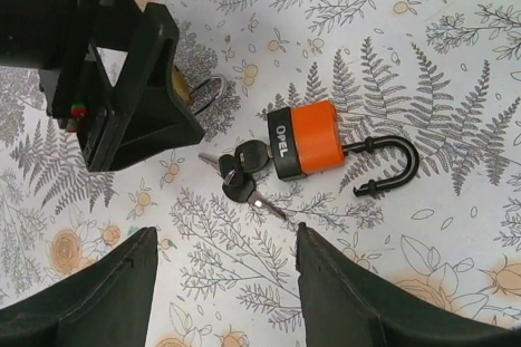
camera-to-key located at [253, 155] distance ... 29.3 centimeters
the key located at [253, 155] - width ... 2.4 centimeters
